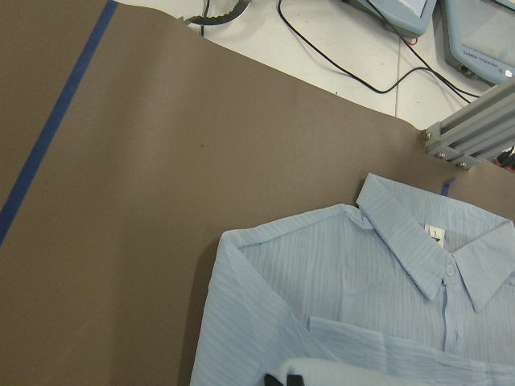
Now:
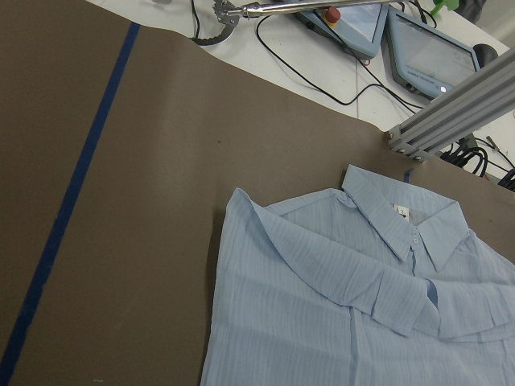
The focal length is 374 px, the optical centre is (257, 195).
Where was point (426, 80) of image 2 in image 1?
[486, 62]
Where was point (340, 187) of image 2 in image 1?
[354, 203]
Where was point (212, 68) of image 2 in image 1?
[202, 54]
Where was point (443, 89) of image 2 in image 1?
[508, 73]
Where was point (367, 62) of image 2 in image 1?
[413, 41]
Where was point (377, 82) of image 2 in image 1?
[424, 65]
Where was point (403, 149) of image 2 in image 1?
[443, 154]
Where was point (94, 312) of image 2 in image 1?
[17, 360]
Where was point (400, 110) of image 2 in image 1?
[451, 99]
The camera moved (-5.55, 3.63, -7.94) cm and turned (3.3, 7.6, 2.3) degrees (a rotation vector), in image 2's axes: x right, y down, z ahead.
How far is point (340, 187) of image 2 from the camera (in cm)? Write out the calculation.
Same point in image 1: (354, 203)
Lens distortion: small
With the camera's turn undone = (354, 203) rotated by (-3.3, -7.6, -2.3) degrees = (303, 221)
Parallax in x = 303 − 340 = -37 px
Pixels from centre = 303 − 257 = 46 px
Depth = (focal length × move right − pixels from centre × move ahead) / parallax = (374 × (-5.55) − 46 × (-7.94)) / (-37) = (-2075.7 − (-365.24)) / (-37) = -1710.46 / (-37) = 46.2 cm
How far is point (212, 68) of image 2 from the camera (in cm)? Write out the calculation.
Same point in image 1: (202, 54)
Lens distortion: small
With the camera's turn undone = (202, 54) rotated by (-3.3, -7.6, -2.3) degrees = (146, 78)
Parallax in x = 146 − 212 = -66 px
Pixels from centre = 146 − 257 = -111 px
Depth = (focal length × move right − pixels from centre × move ahead) / parallax = (374 × (-5.55) − (-111) × (-7.94)) / (-66) = (-2075.7 − 881.34) / (-66) = -2957.04 / (-66) = 44.8 cm
